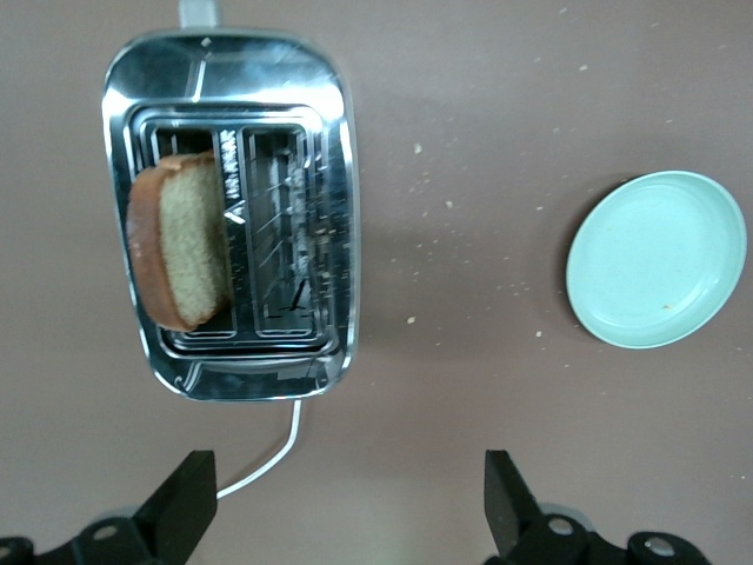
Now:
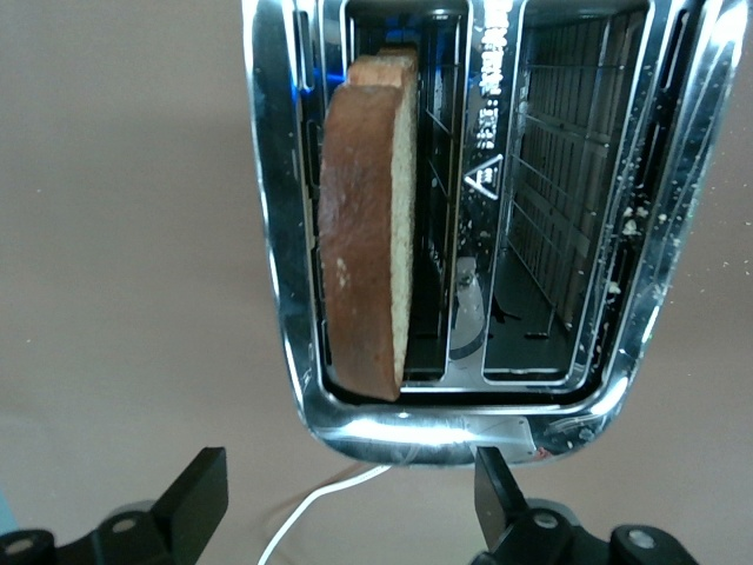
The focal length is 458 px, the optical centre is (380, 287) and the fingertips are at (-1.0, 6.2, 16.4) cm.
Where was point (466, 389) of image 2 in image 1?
[250, 341]
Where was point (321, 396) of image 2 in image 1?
[163, 351]
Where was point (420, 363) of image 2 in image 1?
[220, 325]
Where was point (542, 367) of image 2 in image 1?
[299, 329]
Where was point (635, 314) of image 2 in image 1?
[336, 287]
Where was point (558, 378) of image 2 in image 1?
[311, 337]
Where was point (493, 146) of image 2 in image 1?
[237, 197]
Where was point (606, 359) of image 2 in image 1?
[331, 319]
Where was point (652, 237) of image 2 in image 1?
[332, 242]
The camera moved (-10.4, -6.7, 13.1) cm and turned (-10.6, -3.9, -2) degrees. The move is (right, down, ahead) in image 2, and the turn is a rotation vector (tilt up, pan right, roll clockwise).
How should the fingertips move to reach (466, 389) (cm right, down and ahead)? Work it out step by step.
In image 1: (250, 341)
Lens distortion: small
Without the rotation = (250, 341) rotated by (10.6, 3.9, 2) degrees = (283, 252)
Shift in x = 283 − 466 = -183 px
Pixels from centre = 283 − 380 = -97 px
Depth = (focal length × move right − pixels from centre × move ahead) / shift = (458 × (-10.4) − (-97) × 13.1) / (-183) = (-4763.2 − (-1270.7)) / (-183) = -3492.5 / (-183) = 19.1 cm
Right of the camera = (x − centre x) × depth / focal length = (466 − 380) × 19.1 / 458 = 3.6 cm
Down from the camera = (y − centre y) × depth / focal length = (389 − 287) × 19.1 / 458 = 4.3 cm
Offset = (right, down, depth) − fingertips = (3.6, 4.3, 19.1) − (-1.0, 6.2, 16.4) = (4.6, -1.9, 2.7) cm
If I closed now, would that point be between the fingertips? no
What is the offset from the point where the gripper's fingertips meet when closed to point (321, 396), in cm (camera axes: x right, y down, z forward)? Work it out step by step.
In image 1: (163, 351)
Lens distortion: small
Without the rotation = (163, 351) rotated by (10.6, 3.9, 2) degrees = (201, 258)
Shift in y = 258 − 396 = -138 px
Pixels from centre = 258 − 287 = -29 px
Depth = (focal length × move down − pixels from centre × move ahead) / shift = (458 × (-6.7) − (-29) × 13.1) / (-138) = (-3068.6 − (-379.9)) / (-138) = -2688.7 / (-138) = 19.5 cm
Right of the camera = (x − centre x) × depth / focal length = (321 − 380) × 19.5 / 458 = -2.5 cm
Down from the camera = (y − centre y) × depth / focal length = (396 − 287) × 19.5 / 458 = 4.6 cm
Offset = (right, down, depth) − fingertips = (-2.5, 4.6, 19.5) − (-1.0, 6.2, 16.4) = (-1.5, -1.6, 3.1) cm
If I closed now, would that point be between the fingertips? no
